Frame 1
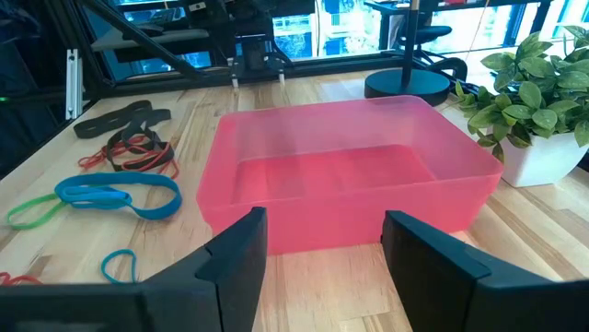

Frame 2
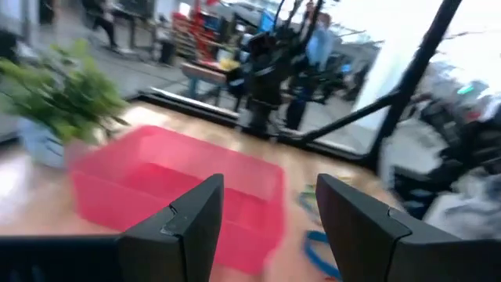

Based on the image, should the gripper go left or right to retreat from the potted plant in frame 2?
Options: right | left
right

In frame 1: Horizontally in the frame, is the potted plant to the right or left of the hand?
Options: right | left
right

